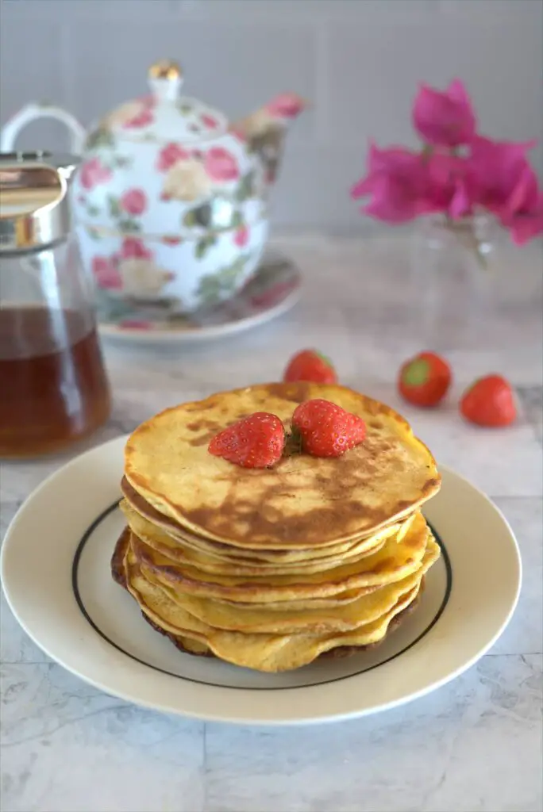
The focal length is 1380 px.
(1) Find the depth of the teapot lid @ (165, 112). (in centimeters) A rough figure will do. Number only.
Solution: 84
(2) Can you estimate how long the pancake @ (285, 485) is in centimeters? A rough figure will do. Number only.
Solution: 14
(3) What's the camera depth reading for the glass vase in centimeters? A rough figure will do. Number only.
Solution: 100
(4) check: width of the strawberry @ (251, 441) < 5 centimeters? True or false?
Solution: true
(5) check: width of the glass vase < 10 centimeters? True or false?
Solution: true
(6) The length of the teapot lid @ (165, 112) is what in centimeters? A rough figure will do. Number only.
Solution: 7
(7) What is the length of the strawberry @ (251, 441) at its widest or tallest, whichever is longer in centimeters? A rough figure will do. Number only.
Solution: 4
